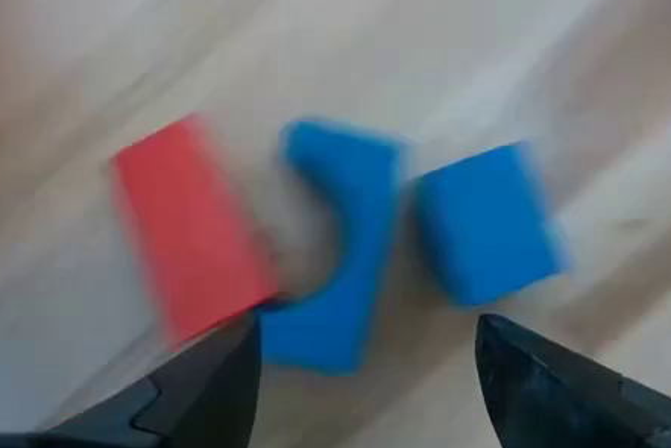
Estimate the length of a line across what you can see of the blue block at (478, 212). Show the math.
Real span ≈ 3.9 cm
Opposite edges: (460, 161), (507, 294)
Apparent span = √((507 − 460)² + (294 − 161)²) = 141 px
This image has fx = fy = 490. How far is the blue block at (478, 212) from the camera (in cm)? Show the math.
Depth = focal length × real span ÷ apparent span = 490 × 3.9 ÷ 141 = 13.6 cm
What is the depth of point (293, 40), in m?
0.152
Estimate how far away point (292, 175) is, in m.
0.152
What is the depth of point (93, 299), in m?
0.151
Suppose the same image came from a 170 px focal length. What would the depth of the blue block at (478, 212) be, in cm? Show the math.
Depth = focal length × real span ÷ apparent span = 170 × 3.9 ÷ 141 = 4.7 cm
